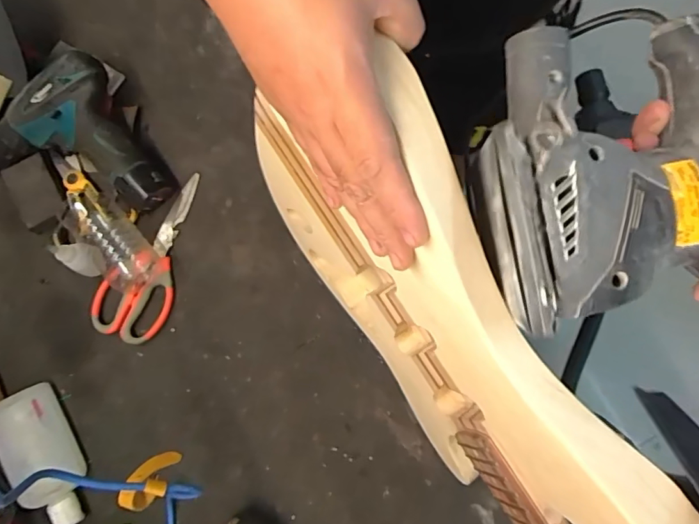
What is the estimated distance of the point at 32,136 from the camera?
55.9 centimetres

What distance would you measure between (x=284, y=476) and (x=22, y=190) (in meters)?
0.444

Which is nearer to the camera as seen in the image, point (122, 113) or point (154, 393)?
point (154, 393)

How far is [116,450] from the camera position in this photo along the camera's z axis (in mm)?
521

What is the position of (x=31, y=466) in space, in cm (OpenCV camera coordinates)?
(-31.9, 20.6, 50.2)

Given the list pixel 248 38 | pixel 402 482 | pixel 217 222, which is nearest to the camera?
pixel 248 38

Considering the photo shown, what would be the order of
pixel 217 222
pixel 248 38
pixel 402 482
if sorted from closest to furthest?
pixel 248 38 < pixel 402 482 < pixel 217 222

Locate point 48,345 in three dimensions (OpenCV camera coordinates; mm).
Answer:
(-334, 92, 551)

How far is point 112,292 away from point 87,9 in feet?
1.269

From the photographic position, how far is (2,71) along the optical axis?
54.2cm

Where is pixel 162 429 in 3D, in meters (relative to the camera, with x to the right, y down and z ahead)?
(-0.197, 0.178, 0.523)

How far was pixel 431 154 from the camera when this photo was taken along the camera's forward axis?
0.820ft

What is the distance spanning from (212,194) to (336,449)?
1.064 ft

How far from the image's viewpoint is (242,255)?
0.565 metres

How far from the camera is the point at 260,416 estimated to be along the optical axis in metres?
0.526

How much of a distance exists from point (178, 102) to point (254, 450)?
1.394 ft

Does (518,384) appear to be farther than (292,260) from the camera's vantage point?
No

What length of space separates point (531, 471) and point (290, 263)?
335 millimetres

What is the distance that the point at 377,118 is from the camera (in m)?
0.234

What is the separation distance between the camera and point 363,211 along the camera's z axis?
27.7 centimetres

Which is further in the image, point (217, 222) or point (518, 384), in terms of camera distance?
point (217, 222)

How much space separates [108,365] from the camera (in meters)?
0.553

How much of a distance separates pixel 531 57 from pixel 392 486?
1.402 ft
